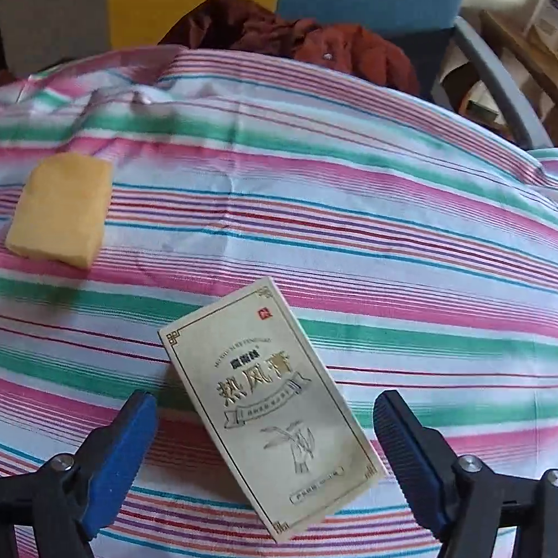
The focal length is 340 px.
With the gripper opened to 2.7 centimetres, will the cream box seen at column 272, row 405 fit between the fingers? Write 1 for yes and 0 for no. 0
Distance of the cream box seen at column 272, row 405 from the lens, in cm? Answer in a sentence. Looking through the camera, the cream box seen at column 272, row 405 is about 11.9 centimetres away.
